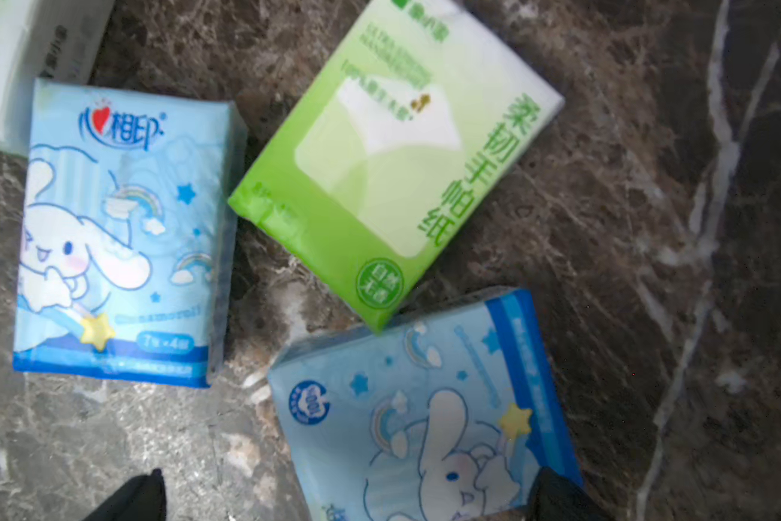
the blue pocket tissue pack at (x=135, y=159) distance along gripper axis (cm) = 4.0
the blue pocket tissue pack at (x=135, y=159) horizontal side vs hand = left
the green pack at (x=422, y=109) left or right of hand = right
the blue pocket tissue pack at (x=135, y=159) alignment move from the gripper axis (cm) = left by 5.4 / up by 6.3
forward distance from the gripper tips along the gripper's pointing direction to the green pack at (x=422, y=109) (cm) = 4.0
